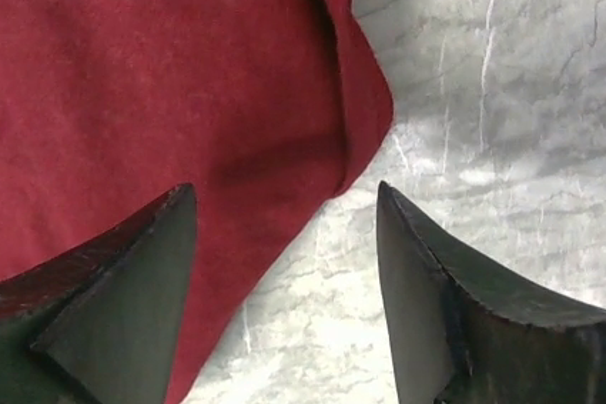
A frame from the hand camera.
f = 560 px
Is the gripper's aim off the maroon cloth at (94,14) by no more than 3 cm? Reply YES or NO. -> NO
